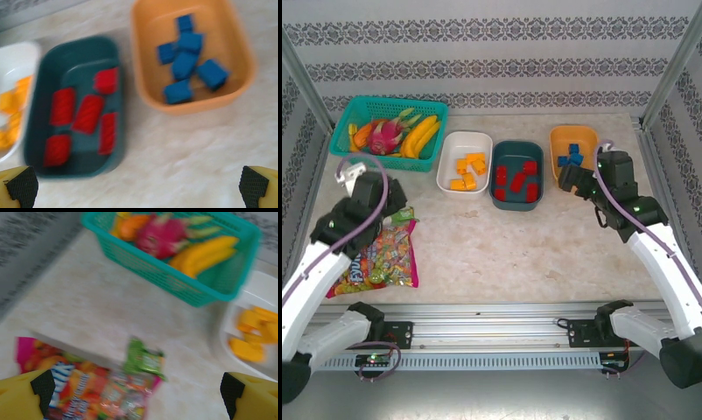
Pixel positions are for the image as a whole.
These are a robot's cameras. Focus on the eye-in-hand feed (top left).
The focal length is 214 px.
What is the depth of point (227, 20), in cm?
34.7
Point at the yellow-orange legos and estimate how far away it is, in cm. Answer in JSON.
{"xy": [8, 110], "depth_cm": 43.0}
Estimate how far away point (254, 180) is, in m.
0.08
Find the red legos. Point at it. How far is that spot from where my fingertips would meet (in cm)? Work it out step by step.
Where the fingertips would meet: at (139, 177), depth ≈ 9.3 cm
Red legos: at (86, 113), depth ≈ 37.4 cm
Forward = object depth − fingertip depth = 37.4 − 9.3 = 28.1 cm
Right of the fingertips ≈ -9.1 cm
Down from the fingertips ≈ -0.6 cm
Total distance = √(forward² + right² + down²) = √(28.1² + (-9.1)² + (-0.6)²) = 29.5 cm
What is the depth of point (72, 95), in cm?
41.1
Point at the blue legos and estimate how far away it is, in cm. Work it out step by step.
Position in the image: (187, 62)
Edges: (178, 80), (187, 54)
Size in the image = √((187 − 178)² + (80 − 54)²) = 28 px
Physical size ≈ 4.5 cm
Distance = focal length × physical size / size in the image = 214 × 4.5 / 28 = 34.4 cm
